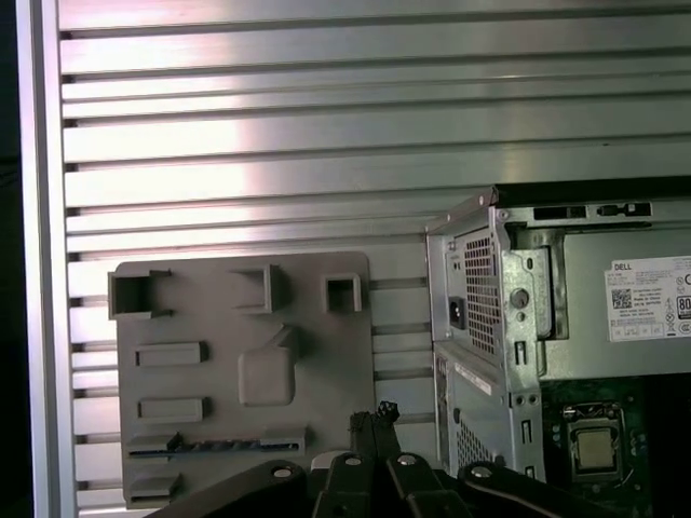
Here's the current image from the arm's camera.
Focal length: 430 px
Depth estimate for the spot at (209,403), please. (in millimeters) 363mm.
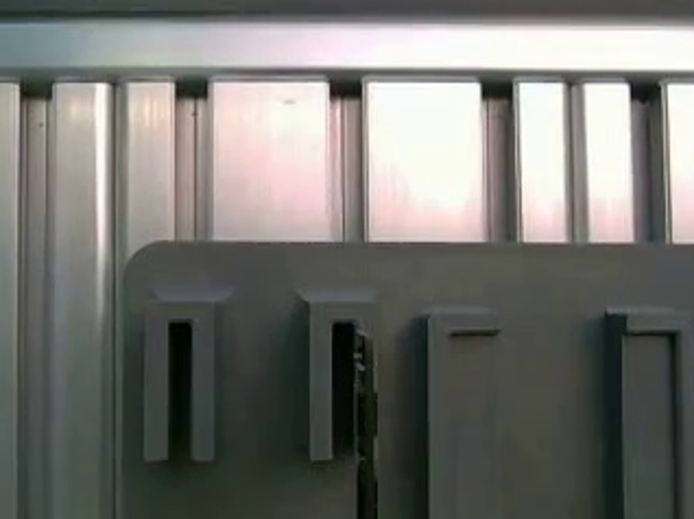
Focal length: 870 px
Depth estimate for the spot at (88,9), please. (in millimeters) 222mm.
